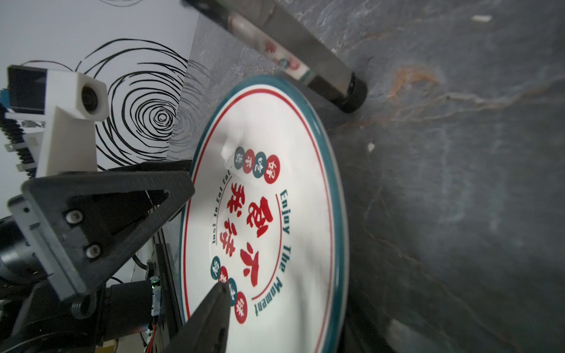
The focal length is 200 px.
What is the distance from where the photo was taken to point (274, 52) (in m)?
0.073

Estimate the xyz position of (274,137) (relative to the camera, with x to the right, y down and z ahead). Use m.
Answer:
(-0.005, -0.022, 0.120)

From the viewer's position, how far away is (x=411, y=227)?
0.078 meters

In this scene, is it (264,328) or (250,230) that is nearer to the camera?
(264,328)

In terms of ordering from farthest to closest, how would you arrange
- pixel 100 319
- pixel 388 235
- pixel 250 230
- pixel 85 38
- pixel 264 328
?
1. pixel 85 38
2. pixel 100 319
3. pixel 250 230
4. pixel 264 328
5. pixel 388 235

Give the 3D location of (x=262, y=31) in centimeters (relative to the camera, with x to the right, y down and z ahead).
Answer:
(-0.6, -4.4, 6.5)

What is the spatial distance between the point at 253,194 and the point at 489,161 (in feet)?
0.374

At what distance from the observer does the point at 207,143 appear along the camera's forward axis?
184 mm

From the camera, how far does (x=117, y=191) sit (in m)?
0.117

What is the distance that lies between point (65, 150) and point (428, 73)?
0.231 m

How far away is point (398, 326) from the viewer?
76 mm

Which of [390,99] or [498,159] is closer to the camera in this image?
[498,159]

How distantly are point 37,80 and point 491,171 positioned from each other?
9.94 inches

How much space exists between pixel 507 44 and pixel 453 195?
4.7 cm

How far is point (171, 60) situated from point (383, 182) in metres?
0.561

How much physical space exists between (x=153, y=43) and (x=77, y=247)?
19.60 inches

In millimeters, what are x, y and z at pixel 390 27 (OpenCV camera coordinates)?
(50, -66, 96)

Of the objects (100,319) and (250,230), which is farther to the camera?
(100,319)

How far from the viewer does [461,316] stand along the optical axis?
65 millimetres

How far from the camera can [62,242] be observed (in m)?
0.106

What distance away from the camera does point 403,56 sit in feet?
0.293

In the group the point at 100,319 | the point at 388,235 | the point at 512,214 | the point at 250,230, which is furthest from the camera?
the point at 100,319

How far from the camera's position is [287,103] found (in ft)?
0.333
